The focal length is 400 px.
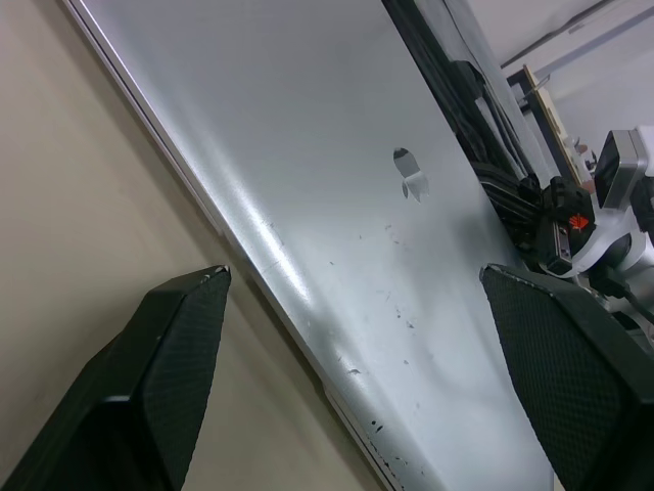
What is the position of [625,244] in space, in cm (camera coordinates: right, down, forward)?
(20.2, 0.0, 26.5)

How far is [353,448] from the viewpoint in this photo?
0.111 m

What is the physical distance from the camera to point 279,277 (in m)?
0.108

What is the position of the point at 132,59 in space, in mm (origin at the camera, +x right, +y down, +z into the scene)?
(-47, -45, 98)

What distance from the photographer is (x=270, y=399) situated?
3.93 inches

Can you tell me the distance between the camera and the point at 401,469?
11.5 centimetres

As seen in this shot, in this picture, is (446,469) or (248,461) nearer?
(248,461)

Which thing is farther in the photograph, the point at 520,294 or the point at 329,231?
the point at 329,231

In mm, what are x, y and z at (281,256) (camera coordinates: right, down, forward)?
(-12, 3, 109)

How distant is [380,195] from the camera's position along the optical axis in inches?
6.02

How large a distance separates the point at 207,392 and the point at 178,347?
0.022m

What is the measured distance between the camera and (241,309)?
10.2 cm

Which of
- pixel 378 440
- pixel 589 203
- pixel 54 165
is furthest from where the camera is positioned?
pixel 589 203

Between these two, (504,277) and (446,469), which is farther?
(446,469)

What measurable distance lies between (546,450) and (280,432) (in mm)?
58

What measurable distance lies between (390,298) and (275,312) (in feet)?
0.144

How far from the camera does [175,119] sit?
99mm

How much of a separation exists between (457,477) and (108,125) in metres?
0.142

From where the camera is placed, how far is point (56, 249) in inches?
3.06

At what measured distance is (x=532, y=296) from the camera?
78mm

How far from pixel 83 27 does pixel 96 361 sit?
80 millimetres

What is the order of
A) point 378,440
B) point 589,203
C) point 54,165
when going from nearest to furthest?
point 54,165 < point 378,440 < point 589,203

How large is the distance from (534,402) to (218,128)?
0.097 m
